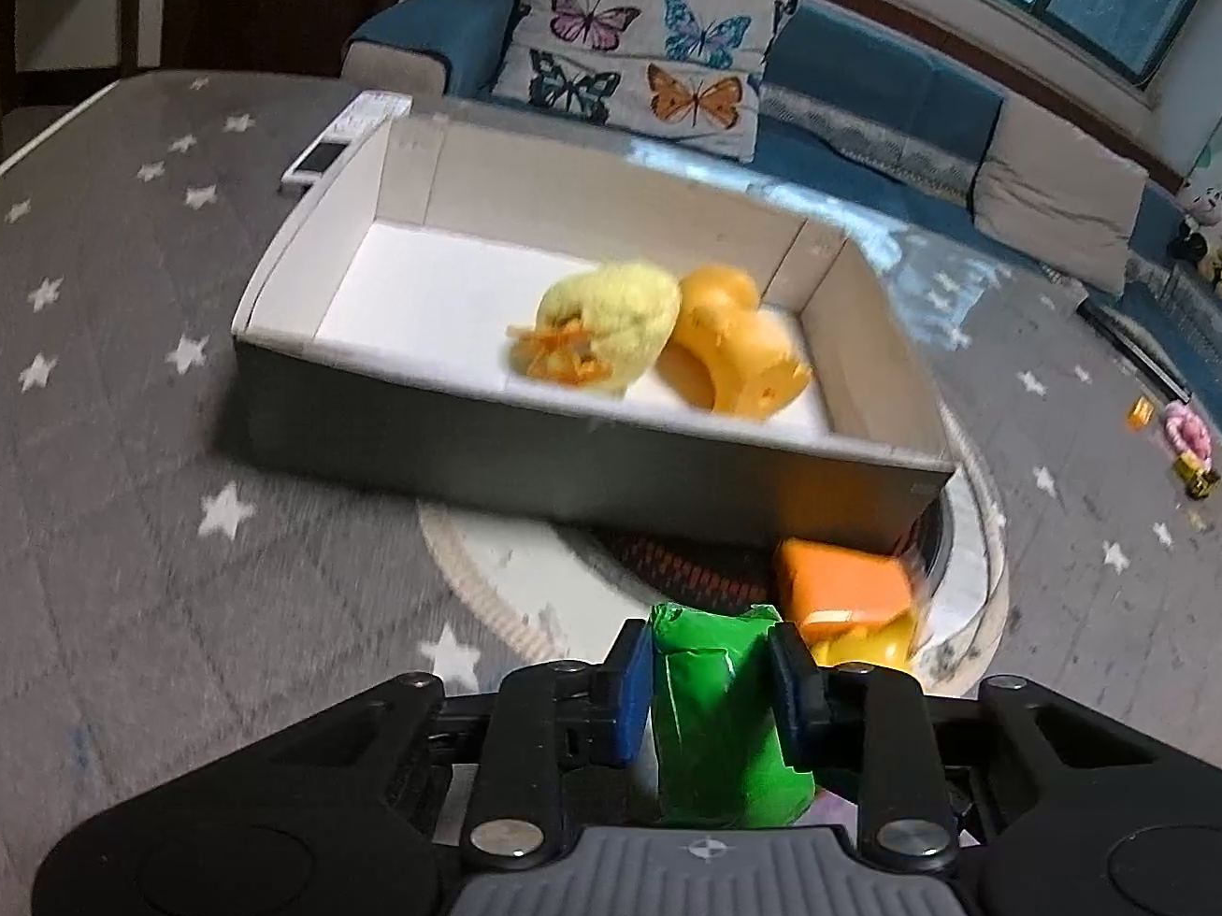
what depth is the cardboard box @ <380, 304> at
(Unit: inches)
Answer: 11.9 in.
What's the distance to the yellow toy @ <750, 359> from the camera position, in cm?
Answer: 30.5 cm.
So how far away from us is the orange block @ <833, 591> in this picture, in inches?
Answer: 10.6 in.
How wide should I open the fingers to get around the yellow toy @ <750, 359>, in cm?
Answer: 4.1 cm.
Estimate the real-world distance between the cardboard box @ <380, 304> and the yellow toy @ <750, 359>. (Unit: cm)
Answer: 18.0 cm.
